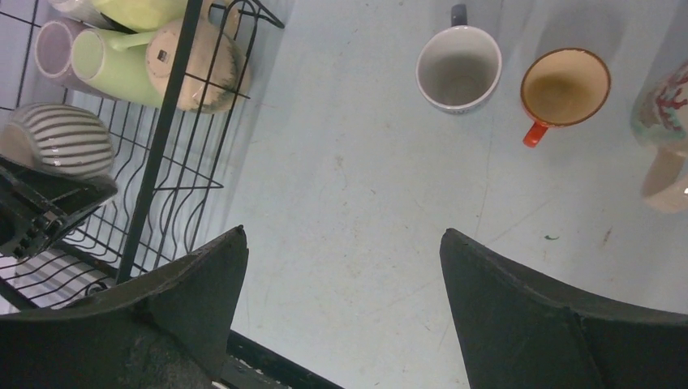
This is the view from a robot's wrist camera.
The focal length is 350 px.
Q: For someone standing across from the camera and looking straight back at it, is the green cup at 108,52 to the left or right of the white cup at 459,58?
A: right
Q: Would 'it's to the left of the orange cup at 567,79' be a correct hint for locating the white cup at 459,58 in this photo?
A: yes
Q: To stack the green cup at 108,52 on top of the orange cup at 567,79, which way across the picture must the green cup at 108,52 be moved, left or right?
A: right
